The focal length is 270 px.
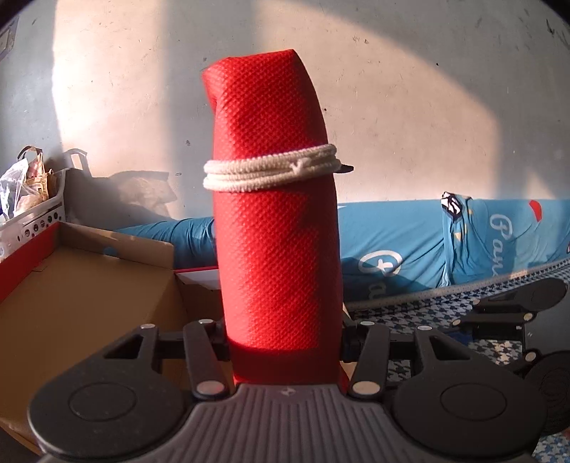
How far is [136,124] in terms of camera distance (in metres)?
0.412

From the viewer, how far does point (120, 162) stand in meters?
0.436

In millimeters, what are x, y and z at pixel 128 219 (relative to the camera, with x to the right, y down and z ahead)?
(-332, -56, 482)

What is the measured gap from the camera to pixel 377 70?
400 mm

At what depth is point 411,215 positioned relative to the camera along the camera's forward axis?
43.8 cm

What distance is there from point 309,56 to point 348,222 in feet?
1.009

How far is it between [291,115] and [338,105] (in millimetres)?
424

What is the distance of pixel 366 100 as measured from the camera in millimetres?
428

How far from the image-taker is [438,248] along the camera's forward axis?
442 mm

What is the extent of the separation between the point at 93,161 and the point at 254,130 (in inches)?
21.61

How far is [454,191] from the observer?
0.506 m

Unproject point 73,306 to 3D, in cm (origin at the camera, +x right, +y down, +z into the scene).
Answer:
(-23.6, 6.7, 21.6)

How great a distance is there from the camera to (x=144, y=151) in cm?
43.5

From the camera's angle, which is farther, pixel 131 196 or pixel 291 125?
pixel 131 196

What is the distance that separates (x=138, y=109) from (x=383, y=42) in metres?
0.479

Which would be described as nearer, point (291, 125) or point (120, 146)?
point (291, 125)

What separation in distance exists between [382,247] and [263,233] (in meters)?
0.394

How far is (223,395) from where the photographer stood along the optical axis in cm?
6.0

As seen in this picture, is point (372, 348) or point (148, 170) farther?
point (148, 170)

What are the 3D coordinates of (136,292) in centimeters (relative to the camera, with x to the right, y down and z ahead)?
(-18.2, 5.5, 28.1)

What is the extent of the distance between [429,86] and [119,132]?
2.042 feet
